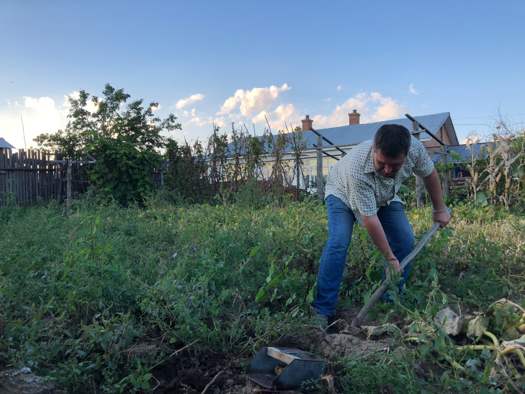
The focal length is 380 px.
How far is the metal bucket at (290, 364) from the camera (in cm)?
194.7
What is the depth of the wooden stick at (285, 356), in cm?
200.8
